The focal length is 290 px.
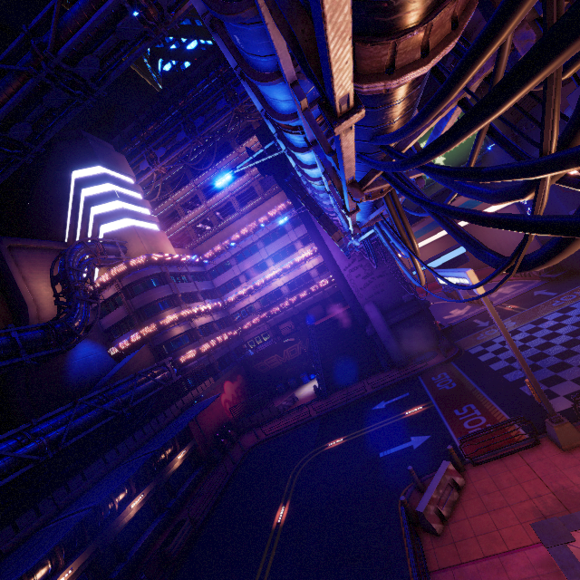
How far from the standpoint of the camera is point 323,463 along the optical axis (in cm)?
1798

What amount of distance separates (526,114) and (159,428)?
91.2 feet

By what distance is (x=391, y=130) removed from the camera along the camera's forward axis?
14.2 feet

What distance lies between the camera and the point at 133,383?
2319 centimetres

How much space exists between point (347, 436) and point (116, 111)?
279 feet

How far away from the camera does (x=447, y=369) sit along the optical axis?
21203 mm

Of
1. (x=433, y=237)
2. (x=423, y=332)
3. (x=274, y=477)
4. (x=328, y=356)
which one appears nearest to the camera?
(x=274, y=477)

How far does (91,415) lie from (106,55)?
65.7 ft

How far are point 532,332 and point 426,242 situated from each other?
1212 inches

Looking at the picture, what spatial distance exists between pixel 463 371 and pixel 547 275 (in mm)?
16240

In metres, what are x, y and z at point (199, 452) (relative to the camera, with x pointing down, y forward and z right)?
(14.77, 26.33, -8.19)

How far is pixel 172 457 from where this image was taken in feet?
79.0

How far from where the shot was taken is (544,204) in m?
2.30

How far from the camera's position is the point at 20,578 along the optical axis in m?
13.5

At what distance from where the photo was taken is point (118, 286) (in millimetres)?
32812

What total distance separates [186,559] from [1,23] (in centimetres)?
7648

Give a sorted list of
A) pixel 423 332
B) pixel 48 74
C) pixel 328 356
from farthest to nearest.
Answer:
pixel 328 356
pixel 423 332
pixel 48 74

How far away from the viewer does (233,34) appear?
508 cm

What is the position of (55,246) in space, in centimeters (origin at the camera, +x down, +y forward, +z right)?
(-515, 3400, -2747)

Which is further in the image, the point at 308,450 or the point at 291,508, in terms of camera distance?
the point at 308,450

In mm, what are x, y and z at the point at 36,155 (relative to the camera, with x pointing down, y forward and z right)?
(-21927, 47250, -41270)

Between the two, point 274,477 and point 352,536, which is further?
point 274,477
